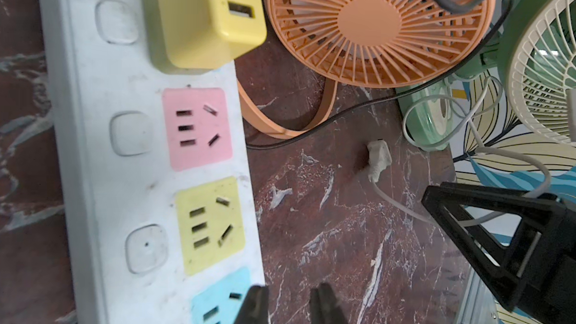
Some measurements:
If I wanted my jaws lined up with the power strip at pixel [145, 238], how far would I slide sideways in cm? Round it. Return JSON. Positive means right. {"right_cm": -6}
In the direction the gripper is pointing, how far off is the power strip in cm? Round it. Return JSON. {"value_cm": 3}
